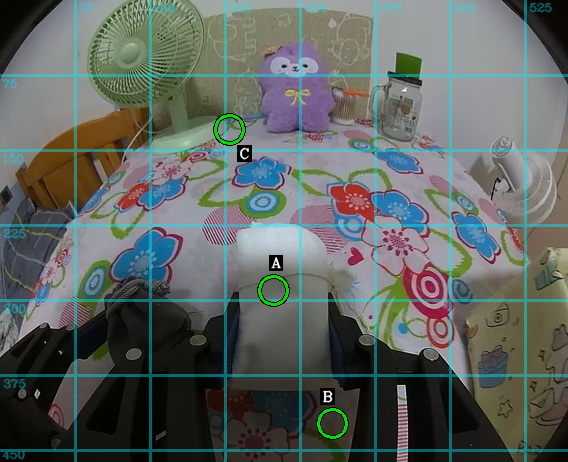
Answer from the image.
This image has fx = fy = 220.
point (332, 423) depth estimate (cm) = 9.5
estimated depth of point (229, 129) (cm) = 40.7
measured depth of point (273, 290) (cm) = 9.9
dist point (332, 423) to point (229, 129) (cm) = 48.8
